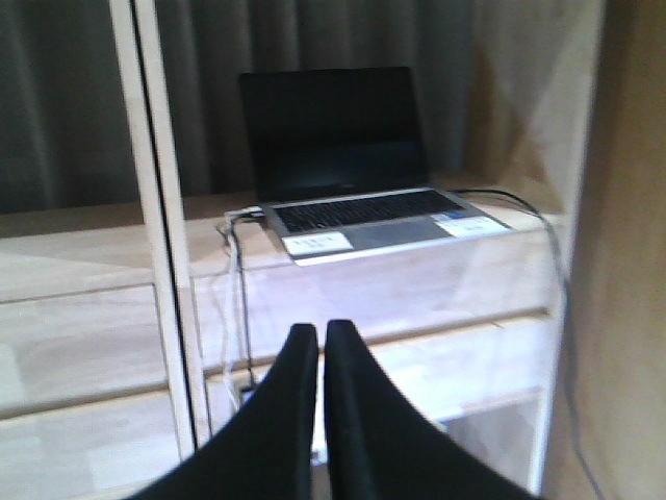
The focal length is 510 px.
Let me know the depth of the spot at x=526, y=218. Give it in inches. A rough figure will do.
About 29 in.
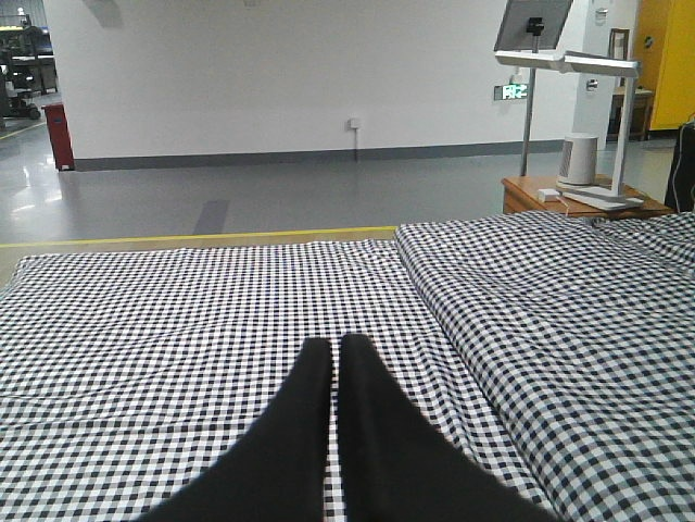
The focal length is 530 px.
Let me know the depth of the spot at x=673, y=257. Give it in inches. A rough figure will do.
About 49 in.
